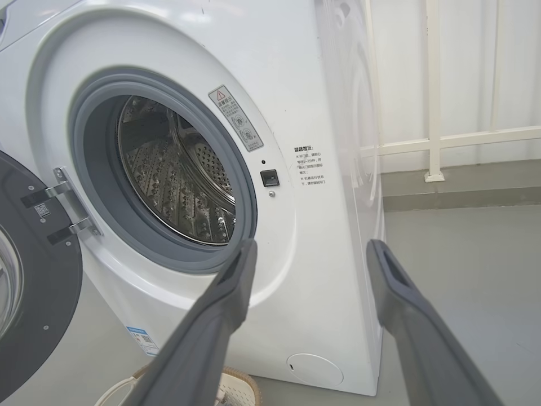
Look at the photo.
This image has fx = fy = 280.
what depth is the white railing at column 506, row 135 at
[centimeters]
84.1

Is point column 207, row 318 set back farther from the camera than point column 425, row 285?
no

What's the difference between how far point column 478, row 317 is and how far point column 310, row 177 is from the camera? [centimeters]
24.6

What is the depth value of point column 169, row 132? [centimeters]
76.7

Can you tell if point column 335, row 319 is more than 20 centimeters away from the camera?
yes

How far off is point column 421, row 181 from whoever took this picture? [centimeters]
102.3

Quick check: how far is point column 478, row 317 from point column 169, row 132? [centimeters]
88.0

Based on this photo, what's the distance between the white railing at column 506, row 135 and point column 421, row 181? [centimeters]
31.6

